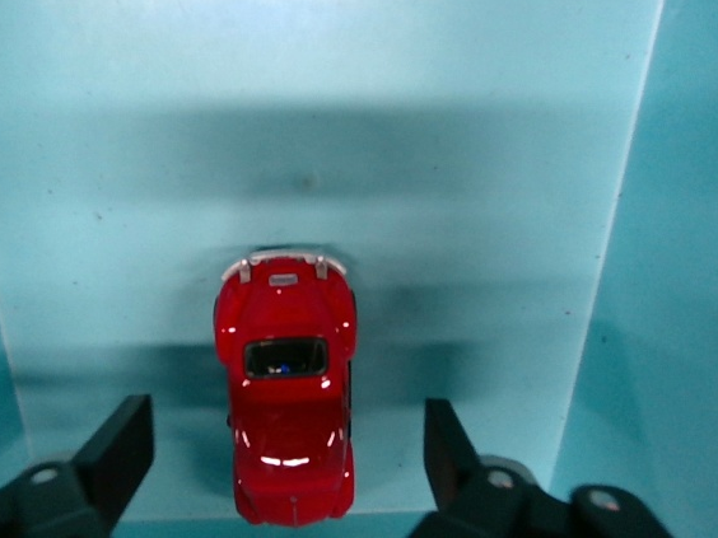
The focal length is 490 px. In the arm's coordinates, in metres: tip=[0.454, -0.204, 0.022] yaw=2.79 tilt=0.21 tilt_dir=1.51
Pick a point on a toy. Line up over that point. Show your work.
Toy: at (287, 397)
Where the gripper would land: (292, 413)
Gap right in the image ≈ -0.001 m
Gap up in the image ≈ 0.019 m
Image right, in the arm's axes = (cos(yaw), sin(yaw)) = (cos(2.79), sin(2.79)) = (-0.939, 0.344)
Image up, in the arm's axes = (-sin(yaw), cos(yaw)) = (-0.344, -0.939)
Move = gap right × image right + gap up × image up = -0.001 × (-0.939, 0.344) + 0.019 × (-0.344, -0.939) = (-0.006, -0.018) m
Goal = tip + move = (0.454, -0.204) + (-0.006, -0.018) = (0.448, -0.222) m
Distance to move = √((-0.006)² + (-0.018)²) = 0.019 m
Lined up before the move (within 0.02 m)? 0.019 < 0.02, so yes
